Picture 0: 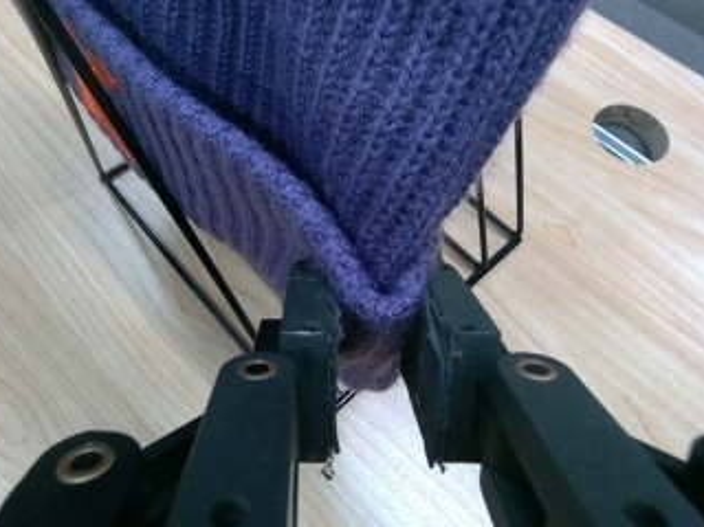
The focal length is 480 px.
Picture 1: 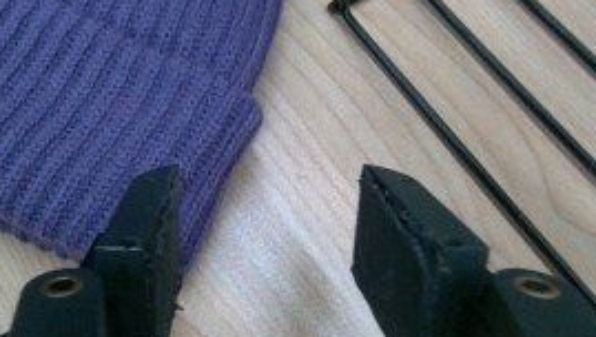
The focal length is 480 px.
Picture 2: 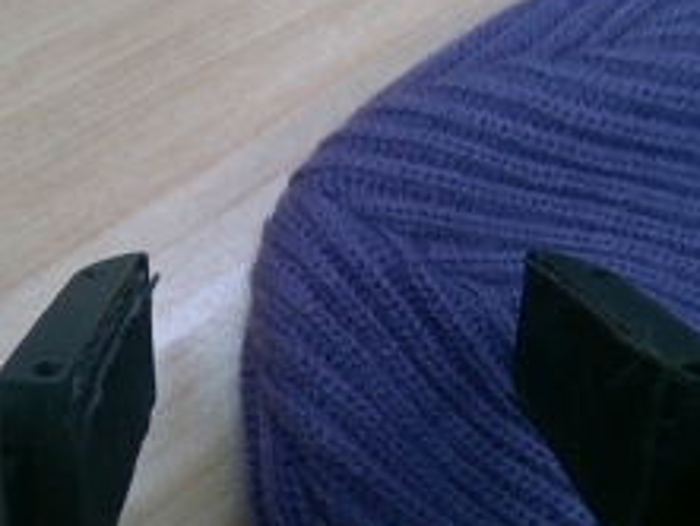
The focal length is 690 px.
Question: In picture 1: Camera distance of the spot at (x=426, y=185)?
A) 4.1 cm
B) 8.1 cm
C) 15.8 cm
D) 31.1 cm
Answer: C) 15.8 cm

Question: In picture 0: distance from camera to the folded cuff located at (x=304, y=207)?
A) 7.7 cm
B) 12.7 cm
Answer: A) 7.7 cm

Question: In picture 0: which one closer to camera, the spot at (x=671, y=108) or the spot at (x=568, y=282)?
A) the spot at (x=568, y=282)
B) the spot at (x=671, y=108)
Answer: A) the spot at (x=568, y=282)

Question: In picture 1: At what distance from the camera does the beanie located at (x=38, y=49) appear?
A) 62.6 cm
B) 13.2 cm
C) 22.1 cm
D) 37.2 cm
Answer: B) 13.2 cm

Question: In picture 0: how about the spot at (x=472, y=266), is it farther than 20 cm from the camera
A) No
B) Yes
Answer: B) Yes

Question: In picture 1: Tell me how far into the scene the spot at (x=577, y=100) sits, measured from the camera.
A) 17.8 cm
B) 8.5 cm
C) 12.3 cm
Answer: A) 17.8 cm

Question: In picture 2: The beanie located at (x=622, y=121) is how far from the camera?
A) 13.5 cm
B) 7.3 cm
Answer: A) 13.5 cm

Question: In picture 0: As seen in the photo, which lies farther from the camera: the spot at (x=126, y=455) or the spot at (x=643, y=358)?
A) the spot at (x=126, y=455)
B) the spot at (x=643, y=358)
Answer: B) the spot at (x=643, y=358)

